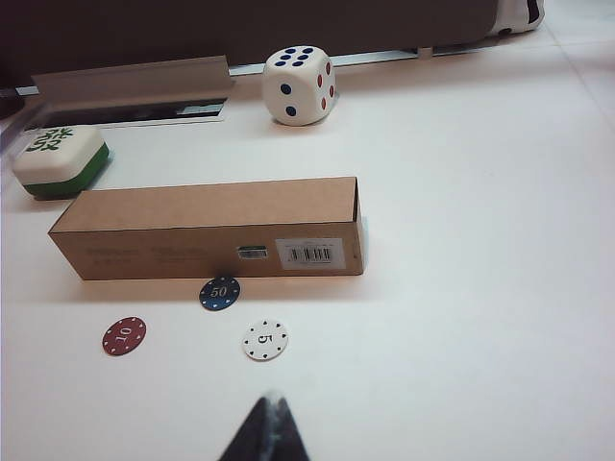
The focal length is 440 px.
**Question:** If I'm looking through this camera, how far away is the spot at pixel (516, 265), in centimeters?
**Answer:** Approx. 38.7 centimeters.

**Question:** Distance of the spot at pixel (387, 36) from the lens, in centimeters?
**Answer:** Approx. 68.8 centimeters.

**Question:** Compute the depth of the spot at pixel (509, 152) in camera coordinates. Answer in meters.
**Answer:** Approx. 0.503 meters.

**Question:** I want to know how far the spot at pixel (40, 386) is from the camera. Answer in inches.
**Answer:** Approx. 14.6 inches.

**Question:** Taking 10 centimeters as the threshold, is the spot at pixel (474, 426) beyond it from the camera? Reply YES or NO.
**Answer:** YES.

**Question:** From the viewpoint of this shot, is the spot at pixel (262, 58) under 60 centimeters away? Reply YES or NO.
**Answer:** NO.

